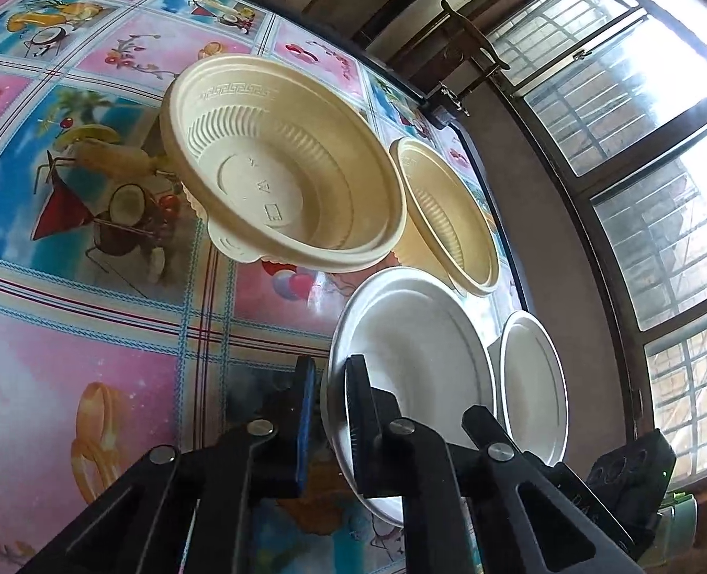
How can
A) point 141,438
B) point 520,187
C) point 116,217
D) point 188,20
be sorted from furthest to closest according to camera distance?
point 520,187 > point 188,20 > point 116,217 > point 141,438

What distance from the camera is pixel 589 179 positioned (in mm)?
971

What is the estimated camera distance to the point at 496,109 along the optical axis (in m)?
1.226

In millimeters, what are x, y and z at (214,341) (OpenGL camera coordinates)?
(-60, -24, -130)

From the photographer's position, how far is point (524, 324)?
254 mm

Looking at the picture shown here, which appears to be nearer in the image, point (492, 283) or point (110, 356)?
point (110, 356)

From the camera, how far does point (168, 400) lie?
0.108 m

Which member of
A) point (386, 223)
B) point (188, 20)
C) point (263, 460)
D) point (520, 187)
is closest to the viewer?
point (263, 460)

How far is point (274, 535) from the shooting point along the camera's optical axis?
0.111 m

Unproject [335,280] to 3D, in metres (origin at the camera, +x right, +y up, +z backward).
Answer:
(-0.011, 0.004, -0.191)

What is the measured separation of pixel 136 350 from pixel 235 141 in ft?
0.449

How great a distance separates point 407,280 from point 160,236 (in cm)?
12.2

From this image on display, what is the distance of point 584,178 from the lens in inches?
38.95

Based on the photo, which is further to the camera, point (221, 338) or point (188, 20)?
point (188, 20)

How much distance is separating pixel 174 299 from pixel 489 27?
2.204 m

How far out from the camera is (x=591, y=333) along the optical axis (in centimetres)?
81.6

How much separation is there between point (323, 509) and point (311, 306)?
0.108 metres

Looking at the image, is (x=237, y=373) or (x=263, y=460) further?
(x=237, y=373)

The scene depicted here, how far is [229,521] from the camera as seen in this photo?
1.75 inches

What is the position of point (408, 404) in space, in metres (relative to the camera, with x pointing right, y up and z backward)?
(0.033, -0.068, -0.178)

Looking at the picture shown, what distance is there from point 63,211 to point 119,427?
0.098m

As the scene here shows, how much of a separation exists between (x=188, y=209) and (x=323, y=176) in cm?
9.5

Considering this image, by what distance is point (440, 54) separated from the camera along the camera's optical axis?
1.172 metres
